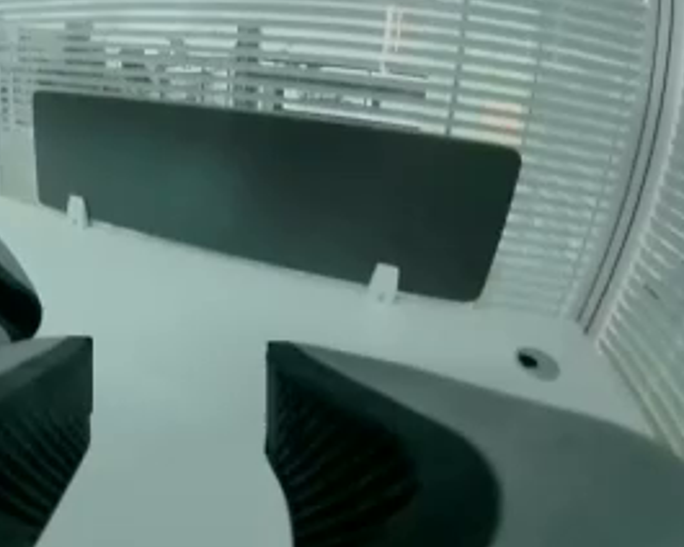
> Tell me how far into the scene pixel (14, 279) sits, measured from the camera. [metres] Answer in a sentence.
From the lens, pixel (14, 279) is about 0.126 metres away.
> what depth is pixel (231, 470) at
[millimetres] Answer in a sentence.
From where the picture was taken, pixel (231, 470) is about 353 millimetres away.
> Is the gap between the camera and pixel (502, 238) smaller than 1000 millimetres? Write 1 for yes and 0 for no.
1
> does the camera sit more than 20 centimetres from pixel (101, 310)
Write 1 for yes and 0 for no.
1
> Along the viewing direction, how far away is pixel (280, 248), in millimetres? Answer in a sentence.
The estimated depth of pixel (280, 248) from the camera is 621 millimetres.
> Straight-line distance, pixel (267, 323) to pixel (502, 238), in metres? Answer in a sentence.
The Euclidean distance from pixel (267, 323) to pixel (502, 238) measures 0.376 metres.
